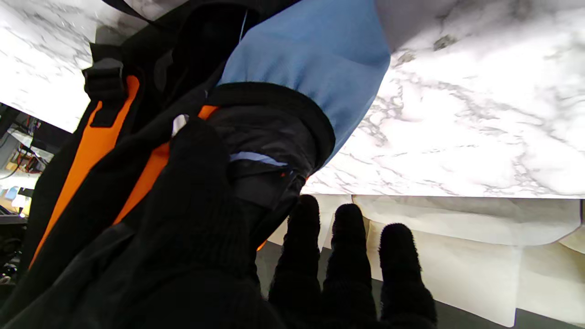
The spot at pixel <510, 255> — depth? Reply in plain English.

The estimated depth of the spot at pixel <510, 255> from the camera is 468 mm.

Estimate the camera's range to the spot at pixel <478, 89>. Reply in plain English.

From where the picture was taken, the spot at pixel <478, 89> is about 188 mm away.

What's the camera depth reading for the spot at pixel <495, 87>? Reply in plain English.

From where the picture was taken, the spot at pixel <495, 87> is about 183 mm away.

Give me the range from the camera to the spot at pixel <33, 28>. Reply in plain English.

The distance from the camera to the spot at pixel <33, 28> is 291 mm.

